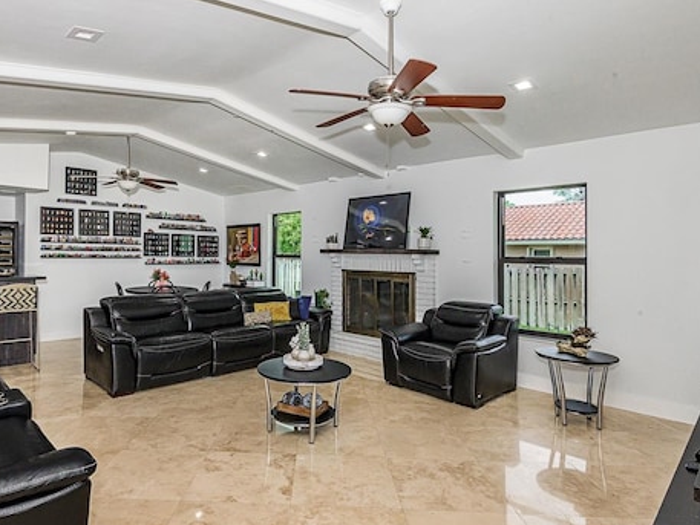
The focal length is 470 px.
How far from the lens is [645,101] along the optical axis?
13.8ft

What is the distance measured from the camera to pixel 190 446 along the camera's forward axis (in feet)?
11.6

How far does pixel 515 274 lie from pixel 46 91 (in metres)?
5.45

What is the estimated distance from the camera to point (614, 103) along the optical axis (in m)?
4.29

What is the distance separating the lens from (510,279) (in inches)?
232

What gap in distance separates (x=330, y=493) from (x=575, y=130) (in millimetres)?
4108

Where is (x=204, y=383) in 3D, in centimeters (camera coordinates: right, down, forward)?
(-165, 137, 521)

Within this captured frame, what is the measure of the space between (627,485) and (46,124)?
261 inches

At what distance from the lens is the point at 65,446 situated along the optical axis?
342 cm

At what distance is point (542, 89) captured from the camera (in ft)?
13.6

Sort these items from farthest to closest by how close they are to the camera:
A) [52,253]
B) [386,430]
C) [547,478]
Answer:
[52,253] > [386,430] > [547,478]

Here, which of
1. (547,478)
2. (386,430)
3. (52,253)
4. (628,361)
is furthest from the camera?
(52,253)

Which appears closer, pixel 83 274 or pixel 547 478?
pixel 547 478

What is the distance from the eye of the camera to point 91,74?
395 centimetres

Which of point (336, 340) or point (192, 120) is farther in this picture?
point (336, 340)

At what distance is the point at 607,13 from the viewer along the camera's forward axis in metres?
3.06

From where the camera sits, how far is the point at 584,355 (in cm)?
445

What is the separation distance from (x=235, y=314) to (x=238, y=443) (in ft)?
8.84

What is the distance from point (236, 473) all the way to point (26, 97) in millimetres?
4185

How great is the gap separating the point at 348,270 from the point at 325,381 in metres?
3.68

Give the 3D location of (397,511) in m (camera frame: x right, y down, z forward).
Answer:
(0.26, 1.44, 2.82)

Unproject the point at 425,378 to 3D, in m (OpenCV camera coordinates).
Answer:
(0.75, 1.20, 5.03)

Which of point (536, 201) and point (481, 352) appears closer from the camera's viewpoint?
point (481, 352)
